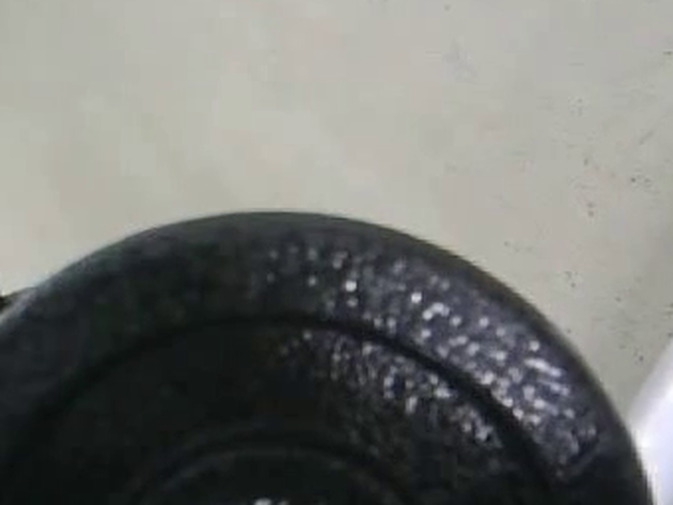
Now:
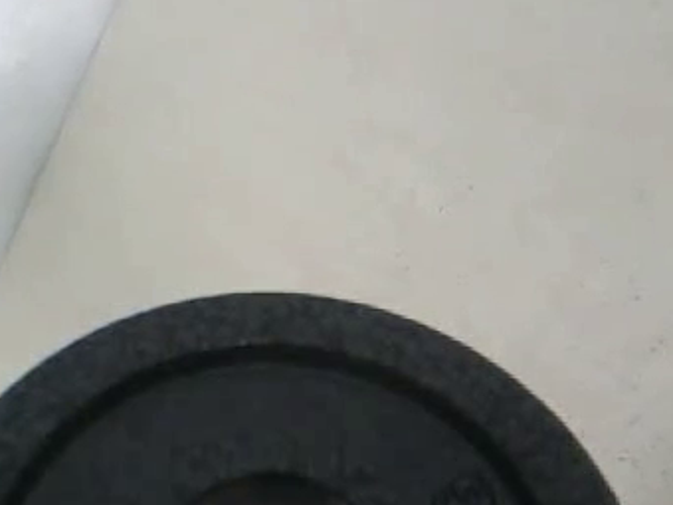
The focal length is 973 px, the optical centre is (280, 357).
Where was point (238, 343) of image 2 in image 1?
moved
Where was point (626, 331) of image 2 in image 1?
[639, 37]
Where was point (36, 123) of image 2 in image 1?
out of view
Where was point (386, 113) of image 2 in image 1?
out of view
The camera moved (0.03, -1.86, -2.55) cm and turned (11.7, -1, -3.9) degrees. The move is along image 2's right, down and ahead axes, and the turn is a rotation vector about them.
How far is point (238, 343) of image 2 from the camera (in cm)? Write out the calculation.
Same point in image 1: it moved, so can't triangulate
Depth by eye ≈ 10.0 cm
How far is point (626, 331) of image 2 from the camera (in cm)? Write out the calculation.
Same point in image 1: (639, 37)
Lens distortion: small
Without the rotation = (639, 37) rotated by (-11.7, 1, 3.9) degrees = (657, 269)
Shift in y = 269 - 331 = -62 px
Pixels from centre = 269 - 357 = -88 px
Depth = (focal length · move down - pixels from centre · move ahead) / shift = (973 · (-1.86) - (-88) · (-2.55)) / (-62) = (-1809.78 - 224.4) / (-62) = -2034.18 / (-62) = 32.8 cm
